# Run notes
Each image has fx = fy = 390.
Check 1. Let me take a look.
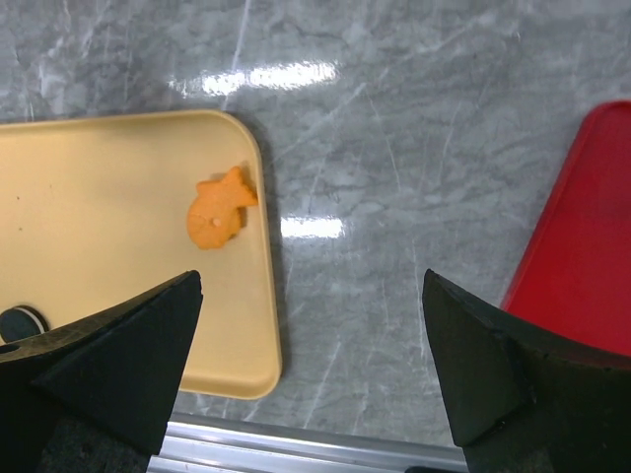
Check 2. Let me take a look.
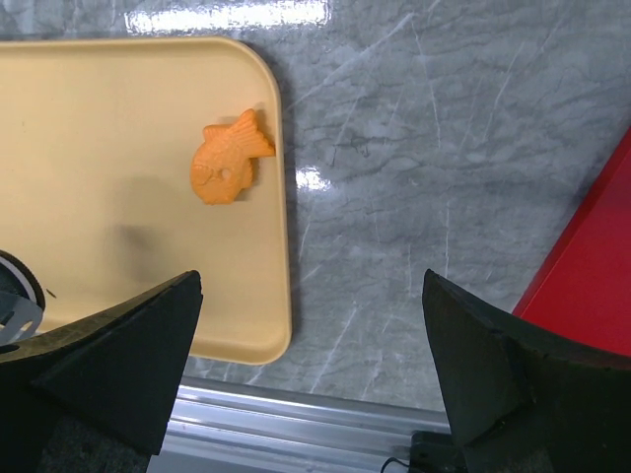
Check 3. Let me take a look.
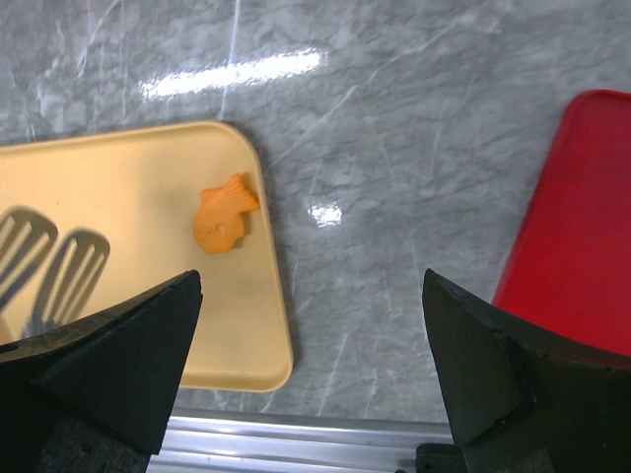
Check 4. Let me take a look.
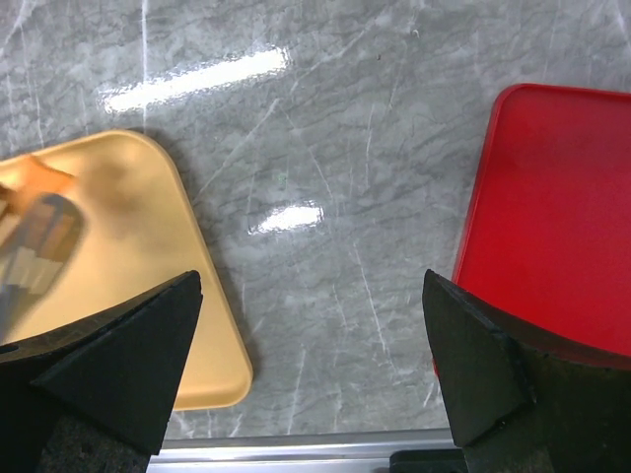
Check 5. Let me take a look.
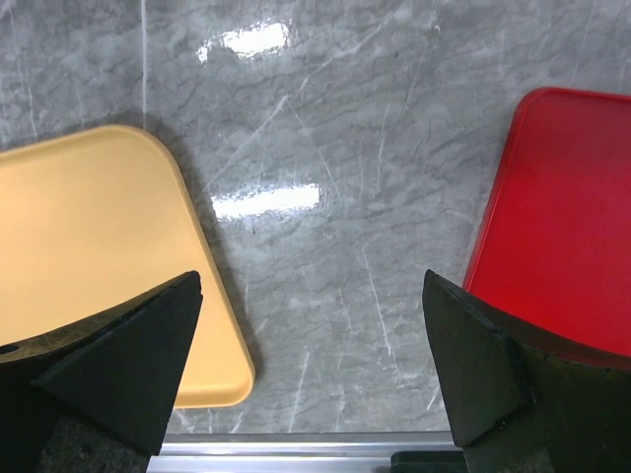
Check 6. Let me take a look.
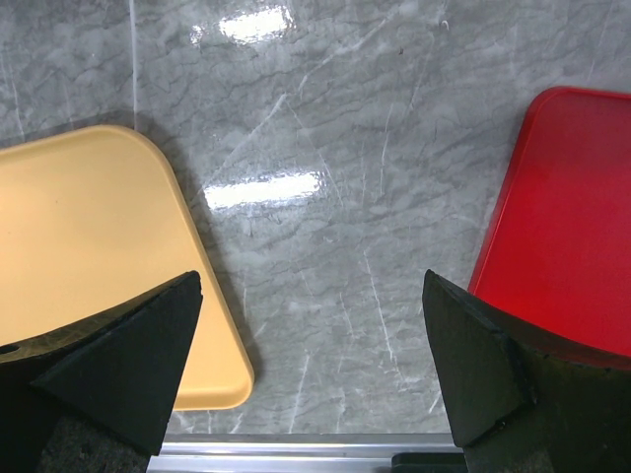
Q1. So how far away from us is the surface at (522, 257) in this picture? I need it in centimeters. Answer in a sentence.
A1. Seen from the camera, the surface at (522, 257) lies at a depth of 22.1 cm.

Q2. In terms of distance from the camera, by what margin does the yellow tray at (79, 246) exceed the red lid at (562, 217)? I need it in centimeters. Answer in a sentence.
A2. The depth gap between the red lid at (562, 217) and the farther yellow tray at (79, 246) is 5.6 cm.

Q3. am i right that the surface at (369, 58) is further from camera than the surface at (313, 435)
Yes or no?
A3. No.

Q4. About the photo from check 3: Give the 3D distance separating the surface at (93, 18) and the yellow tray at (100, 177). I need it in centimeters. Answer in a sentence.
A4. Going straight from the surface at (93, 18) to the yellow tray at (100, 177) covers 11.1 cm.

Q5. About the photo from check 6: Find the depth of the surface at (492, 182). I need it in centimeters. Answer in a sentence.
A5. The camera sees the surface at (492, 182) at a depth of 20.7 cm.

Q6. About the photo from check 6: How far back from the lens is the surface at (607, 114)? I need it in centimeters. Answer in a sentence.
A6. The surface at (607, 114) is at a depth of 18.3 cm.

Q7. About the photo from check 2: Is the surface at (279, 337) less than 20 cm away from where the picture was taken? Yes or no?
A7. No.

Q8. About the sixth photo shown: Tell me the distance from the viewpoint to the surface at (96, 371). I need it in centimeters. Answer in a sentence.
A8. The surface at (96, 371) sits 8.2 cm from the camera.

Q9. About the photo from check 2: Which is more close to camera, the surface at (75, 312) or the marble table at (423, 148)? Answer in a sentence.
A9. Of the surface at (75, 312) and the marble table at (423, 148), nearest the camera position is the marble table at (423, 148).

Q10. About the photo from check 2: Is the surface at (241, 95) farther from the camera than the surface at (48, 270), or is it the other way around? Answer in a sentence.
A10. Between the surface at (48, 270) and the surface at (241, 95), the one that lies farther from the camera is the surface at (48, 270).

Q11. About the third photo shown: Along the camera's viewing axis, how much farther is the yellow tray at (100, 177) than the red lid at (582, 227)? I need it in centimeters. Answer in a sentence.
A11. Behind the red lid at (582, 227), at a greater camera distance, sits the yellow tray at (100, 177), by 6.0 cm.

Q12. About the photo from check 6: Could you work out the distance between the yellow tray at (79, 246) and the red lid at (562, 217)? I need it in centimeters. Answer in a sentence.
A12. The Euclidean distance from the yellow tray at (79, 246) to the red lid at (562, 217) measures 30.3 cm.

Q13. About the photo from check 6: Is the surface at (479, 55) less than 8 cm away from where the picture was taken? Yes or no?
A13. No.

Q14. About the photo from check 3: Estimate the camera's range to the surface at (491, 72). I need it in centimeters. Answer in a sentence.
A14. The surface at (491, 72) has a depth from the camera of 22.2 cm.

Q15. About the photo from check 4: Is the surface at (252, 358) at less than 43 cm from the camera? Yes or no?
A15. Yes.

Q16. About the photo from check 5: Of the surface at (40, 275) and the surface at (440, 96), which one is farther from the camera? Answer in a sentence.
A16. Depth comparison of the surface at (440, 96) and the surface at (40, 275): the farther is the surface at (40, 275).

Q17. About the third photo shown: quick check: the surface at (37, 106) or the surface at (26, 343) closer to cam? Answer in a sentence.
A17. Comparing the surface at (37, 106) and the surface at (26, 343), the smaller distance from the camera belongs to the surface at (26, 343).

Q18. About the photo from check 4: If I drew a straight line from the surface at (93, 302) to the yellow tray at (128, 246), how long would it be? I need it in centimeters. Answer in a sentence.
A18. The distance from the surface at (93, 302) to the yellow tray at (128, 246) is 6.5 cm.

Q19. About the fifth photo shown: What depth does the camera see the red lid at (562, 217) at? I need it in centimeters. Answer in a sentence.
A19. Along the camera's viewing axis, the red lid at (562, 217) is 21.8 cm out.

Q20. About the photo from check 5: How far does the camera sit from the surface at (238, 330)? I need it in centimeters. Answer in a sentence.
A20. From where the picture was taken, the surface at (238, 330) is about 27.9 cm away.

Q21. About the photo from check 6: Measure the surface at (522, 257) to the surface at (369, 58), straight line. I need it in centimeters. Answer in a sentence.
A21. The vector from the surface at (522, 257) to the surface at (369, 58) has a length of 13.9 cm.

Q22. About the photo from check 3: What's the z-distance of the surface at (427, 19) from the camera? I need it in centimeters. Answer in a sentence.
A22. The depth of the surface at (427, 19) is 21.9 cm.

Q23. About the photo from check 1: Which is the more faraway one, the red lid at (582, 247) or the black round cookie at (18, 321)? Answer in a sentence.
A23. Between the black round cookie at (18, 321) and the red lid at (582, 247), the one that lies farther from the camera is the black round cookie.

